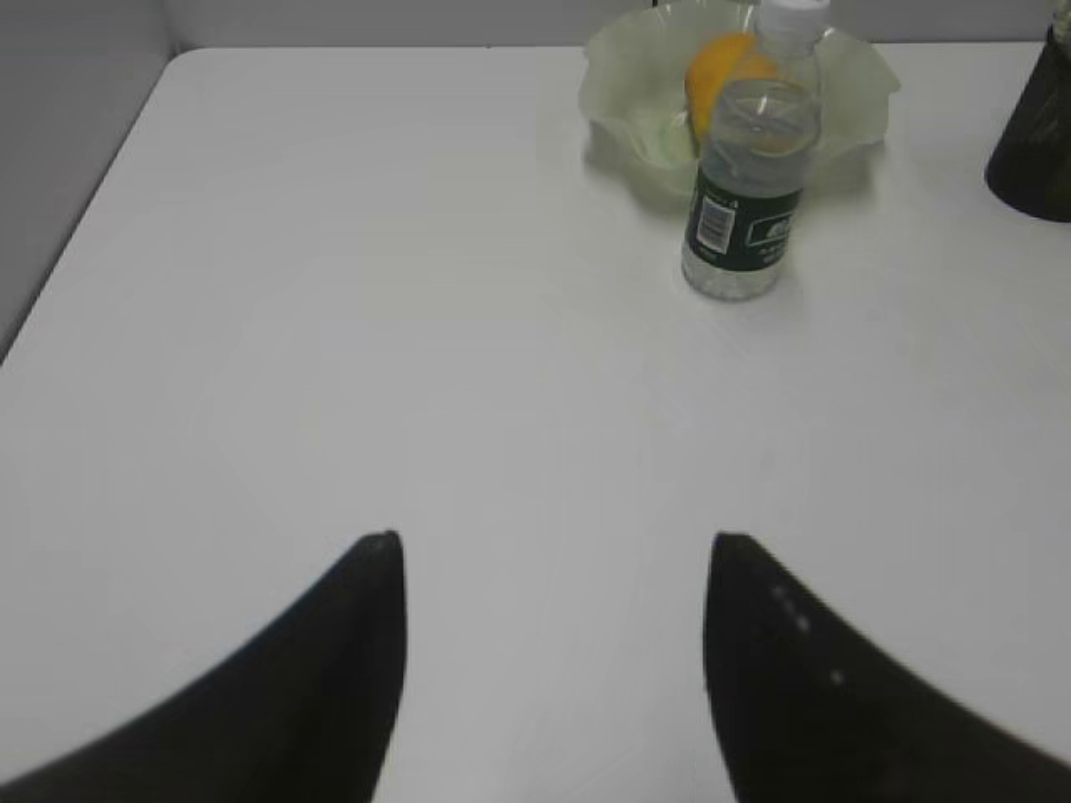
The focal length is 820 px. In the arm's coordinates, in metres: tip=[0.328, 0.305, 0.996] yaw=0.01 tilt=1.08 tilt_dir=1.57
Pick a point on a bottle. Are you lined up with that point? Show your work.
Bottle: pixel (763, 132)
Going straight down, the gripper lands: below the picture
Error right in the picture: about 0.109 m
Error up in the picture: about 0.307 m
Picture right, in the arm's axes = (cos(yaw), sin(yaw)) = (cos(0.01), sin(0.01)) = (1.000, 0.010)
Picture up, in the arm's axes = (-sin(yaw), cos(yaw)) = (-0.010, 1.000)
Move = error right * picture right + error up * picture up = 0.109 * (1.000, 0.010) + 0.307 * (-0.010, 1.000) = (0.106, 0.308) m
Target = tip + move = (0.328, 0.305) + (0.106, 0.308) = (0.434, 0.613) m
Distance to move = sqrt(0.106^2 + 0.308^2) = 0.326 m
Lined up (within 0.02 m)? 0.326 >= 0.02, so no
